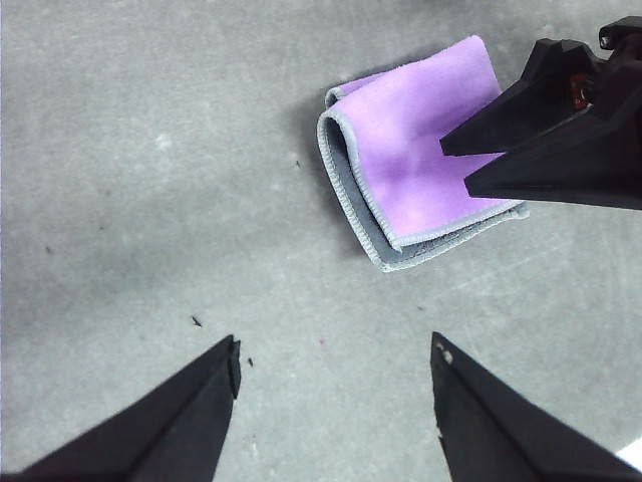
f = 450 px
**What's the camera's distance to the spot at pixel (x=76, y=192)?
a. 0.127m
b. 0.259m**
b. 0.259m

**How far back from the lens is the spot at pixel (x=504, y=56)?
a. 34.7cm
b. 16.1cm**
a. 34.7cm

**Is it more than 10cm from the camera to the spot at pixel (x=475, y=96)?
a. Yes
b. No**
a. Yes

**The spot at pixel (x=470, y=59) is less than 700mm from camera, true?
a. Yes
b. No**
a. Yes

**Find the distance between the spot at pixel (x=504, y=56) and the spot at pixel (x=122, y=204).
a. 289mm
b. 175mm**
a. 289mm

